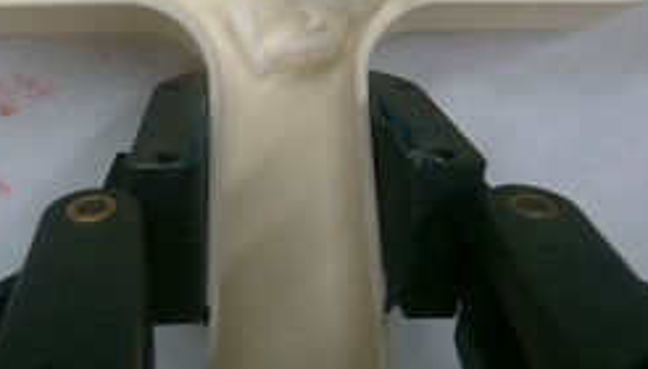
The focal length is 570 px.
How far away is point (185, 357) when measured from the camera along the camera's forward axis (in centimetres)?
10.0

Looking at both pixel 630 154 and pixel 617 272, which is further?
pixel 630 154

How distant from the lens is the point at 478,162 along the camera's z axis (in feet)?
0.248

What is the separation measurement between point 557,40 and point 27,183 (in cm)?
11.0

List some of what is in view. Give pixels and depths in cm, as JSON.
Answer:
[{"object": "cream scoop-shaped tray", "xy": [293, 278], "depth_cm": 9.7}, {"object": "white counter", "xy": [617, 146], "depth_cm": 12.1}]

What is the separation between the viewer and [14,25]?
0.307 ft

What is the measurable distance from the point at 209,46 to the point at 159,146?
2.4 cm

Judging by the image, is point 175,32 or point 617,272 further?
point 175,32

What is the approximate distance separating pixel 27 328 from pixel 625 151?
0.114 m

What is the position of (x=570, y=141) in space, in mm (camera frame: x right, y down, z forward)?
(48, -9, 120)

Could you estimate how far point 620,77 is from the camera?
123 mm

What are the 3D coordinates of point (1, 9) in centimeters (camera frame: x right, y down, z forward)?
(-5.2, -2.8, 8.5)

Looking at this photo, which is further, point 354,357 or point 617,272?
point 354,357

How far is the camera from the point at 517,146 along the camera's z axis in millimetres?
119

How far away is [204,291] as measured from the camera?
78mm

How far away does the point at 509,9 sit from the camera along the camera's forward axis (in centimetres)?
10.0

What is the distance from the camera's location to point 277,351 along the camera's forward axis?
3.74 inches
